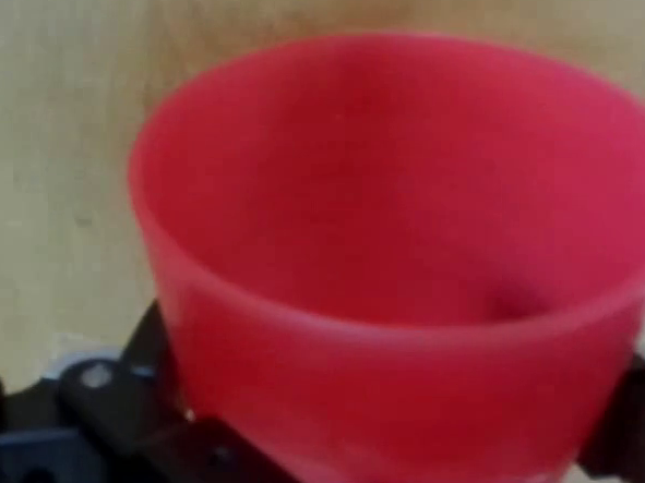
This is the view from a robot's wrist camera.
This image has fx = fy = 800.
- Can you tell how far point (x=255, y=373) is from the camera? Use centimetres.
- 10.5 centimetres
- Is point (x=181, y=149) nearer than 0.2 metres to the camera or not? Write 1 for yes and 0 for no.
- 1
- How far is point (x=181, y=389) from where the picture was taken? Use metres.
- 0.124 metres
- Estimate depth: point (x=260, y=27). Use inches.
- 5.6 inches
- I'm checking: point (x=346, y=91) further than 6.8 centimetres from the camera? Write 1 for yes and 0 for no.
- 1
